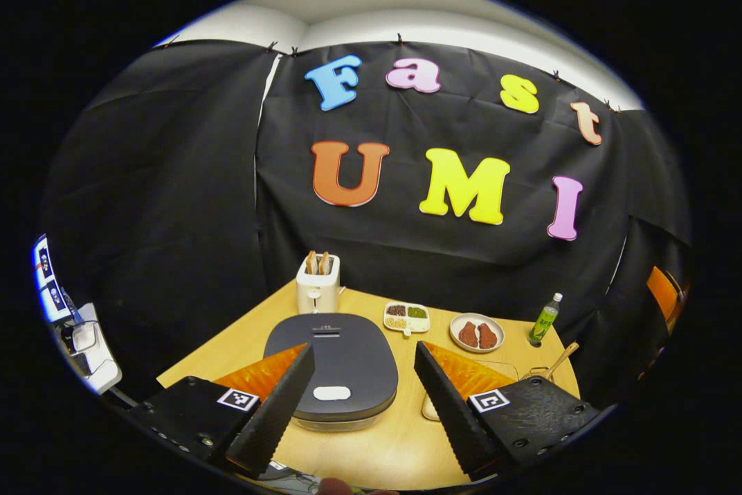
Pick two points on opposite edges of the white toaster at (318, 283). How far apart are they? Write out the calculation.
Physical size ≈ 11.8 cm
Endpoints: (296, 284), (339, 283)
Apparent size = √((339 - 296)² + (284 - 283)²) = 43 px
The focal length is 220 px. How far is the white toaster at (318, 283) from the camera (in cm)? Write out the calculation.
Depth = focal length × physical size / apparent size = 220 × 11.8 / 43 = 60.4 cm
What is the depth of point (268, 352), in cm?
27.5
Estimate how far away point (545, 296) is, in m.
0.712
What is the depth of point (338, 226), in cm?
86.3
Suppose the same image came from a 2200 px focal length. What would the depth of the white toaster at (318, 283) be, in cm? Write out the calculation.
Depth = focal length × physical size / apparent size = 2200 × 11.8 / 43 = 603.7 cm
